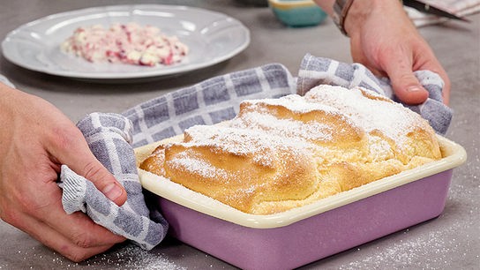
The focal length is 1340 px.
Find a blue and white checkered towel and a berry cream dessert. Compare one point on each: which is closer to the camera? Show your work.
Blue and white checkered towel: pixel (207, 113), depth ≈ 120.9 cm
Berry cream dessert: pixel (125, 45), depth ≈ 146.1 cm
Comparison: 120.9 < 146.1
Closer: blue and white checkered towel
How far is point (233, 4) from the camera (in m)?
1.845
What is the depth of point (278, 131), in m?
1.036
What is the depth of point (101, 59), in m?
1.447
